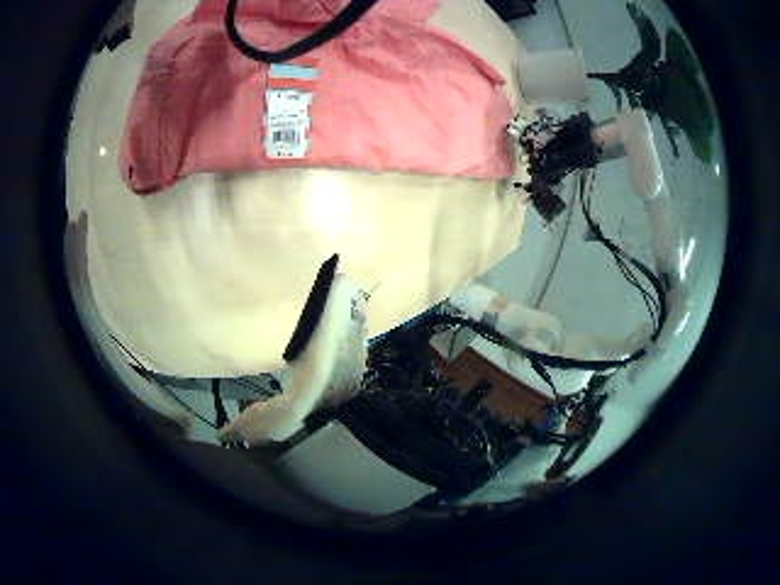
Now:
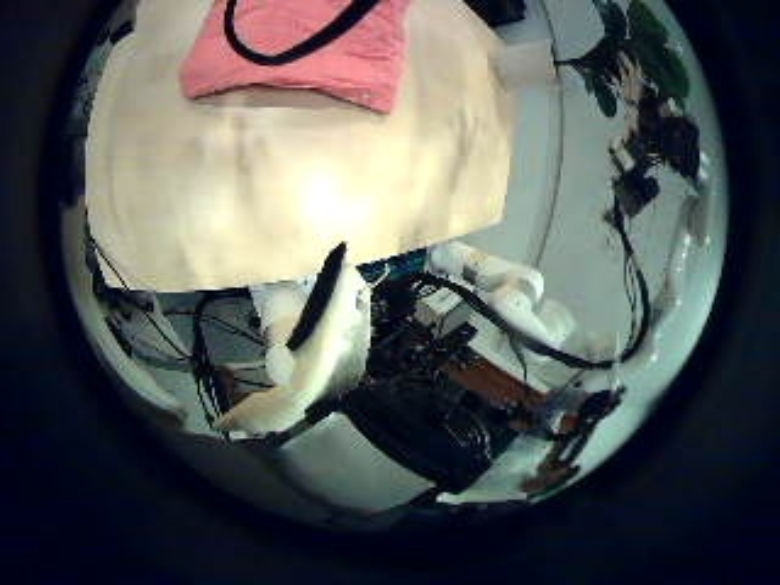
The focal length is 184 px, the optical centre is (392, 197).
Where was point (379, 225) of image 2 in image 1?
[396, 299]
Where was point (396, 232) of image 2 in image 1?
[415, 299]
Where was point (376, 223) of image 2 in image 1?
[394, 298]
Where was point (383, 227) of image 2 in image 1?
[402, 299]
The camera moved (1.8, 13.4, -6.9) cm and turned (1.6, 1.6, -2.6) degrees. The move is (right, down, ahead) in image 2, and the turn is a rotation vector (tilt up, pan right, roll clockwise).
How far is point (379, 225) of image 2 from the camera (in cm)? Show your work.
In image 1: (396, 299)
Lens distortion: too large to triangulate
Depth by eye ≈ 36.7 cm
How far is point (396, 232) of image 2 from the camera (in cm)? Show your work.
In image 1: (415, 299)
Lens distortion: too large to triangulate
Depth by eye ≈ 39.8 cm
